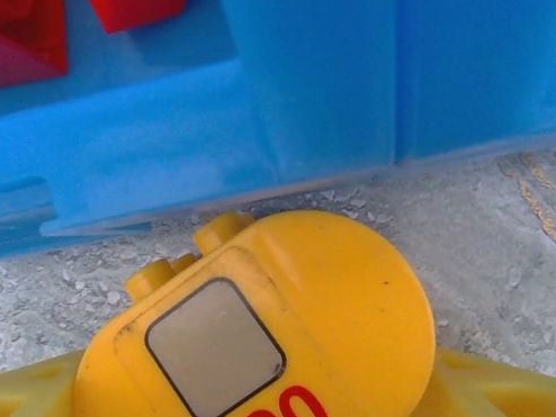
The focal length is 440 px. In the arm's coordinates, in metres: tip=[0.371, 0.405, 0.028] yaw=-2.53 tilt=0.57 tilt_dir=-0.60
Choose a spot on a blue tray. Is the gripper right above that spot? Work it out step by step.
Blue tray: pixel (346, 56)
Spot straight below the gripper: (250, 366)
Gap right in the image ~ 0.021 m
Gap up in the image ~ 0.041 m
Image right, in the arm's axes = (cos(yaw), sin(yaw)) = (cos(-2.53), sin(-2.53)) = (-0.819, -0.574)
Image up, in the arm's axes = (-sin(yaw), cos(yaw)) = (0.574, -0.819)
Move = gap right * image right + gap up * image up = 0.021 * (-0.819, -0.574) + 0.041 * (0.574, -0.819) = (0.006, -0.046) m
Target = tip + move = (0.371, 0.405) + (0.006, -0.046) = (0.377, 0.359) m
Distance to move = sqrt(0.006**2 + (-0.046)**2) = 0.046 m
Lined up (within 0.02 m)? 0.046 >= 0.02, so no
